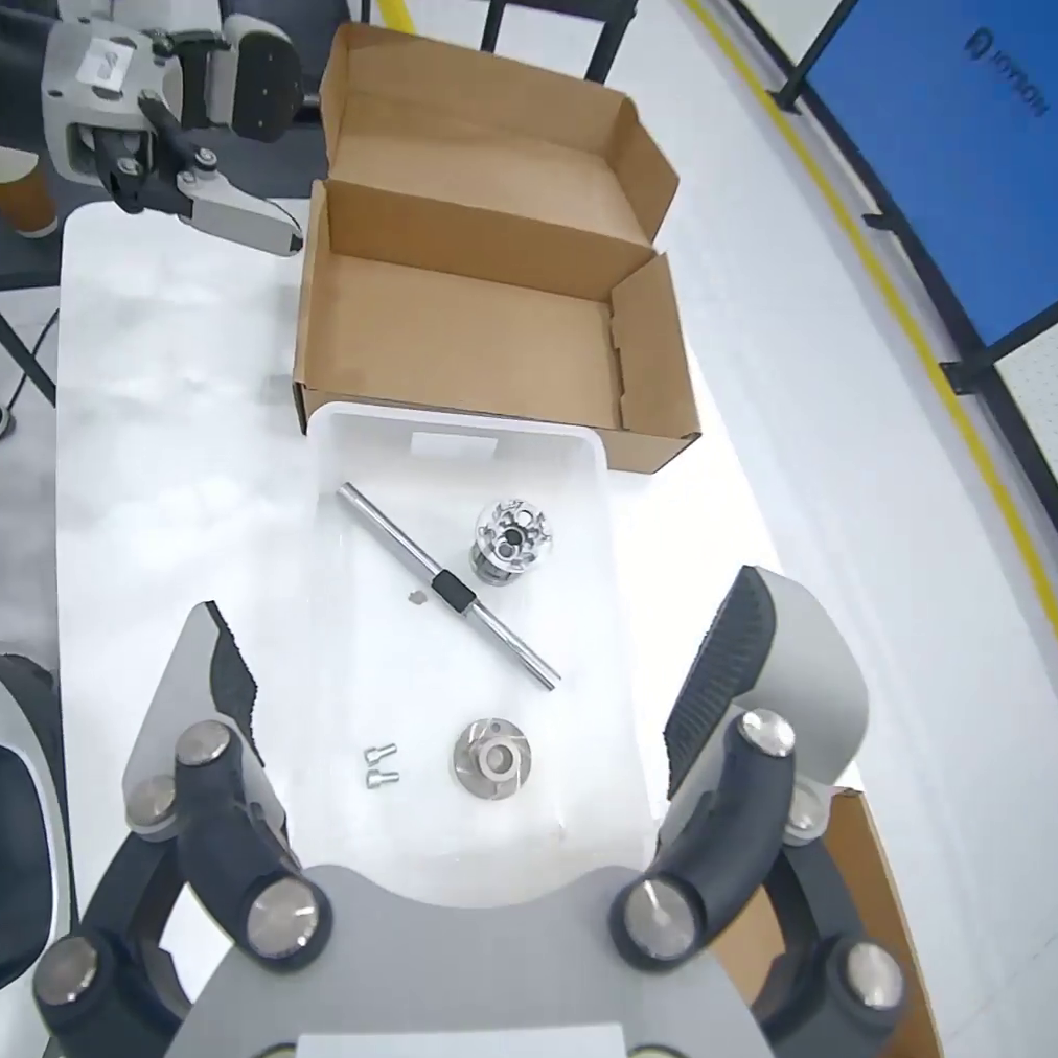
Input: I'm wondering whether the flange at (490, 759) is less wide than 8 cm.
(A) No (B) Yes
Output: B
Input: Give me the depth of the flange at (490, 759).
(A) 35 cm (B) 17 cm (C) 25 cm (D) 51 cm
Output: A
